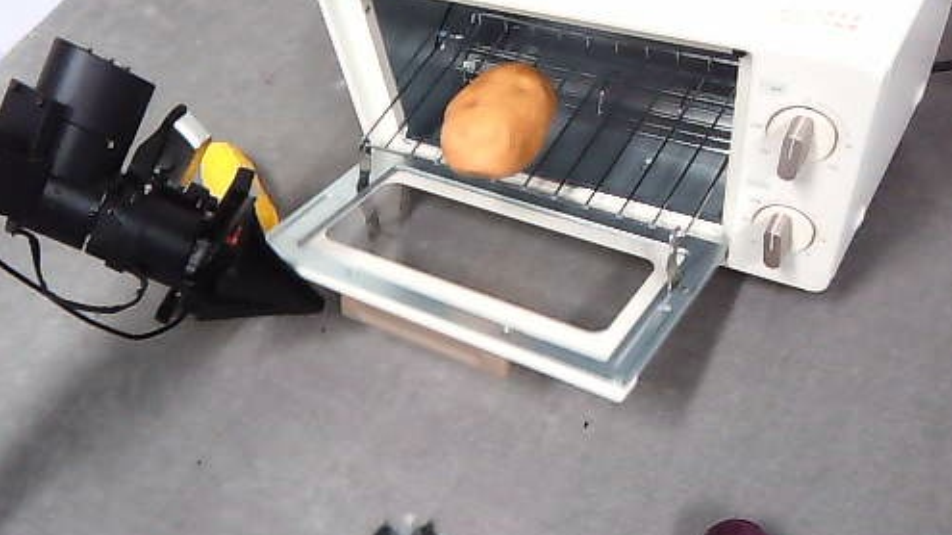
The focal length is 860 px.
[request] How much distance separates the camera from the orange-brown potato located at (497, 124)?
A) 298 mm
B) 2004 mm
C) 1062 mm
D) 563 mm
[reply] D
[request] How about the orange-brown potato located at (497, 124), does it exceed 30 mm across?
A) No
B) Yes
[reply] B
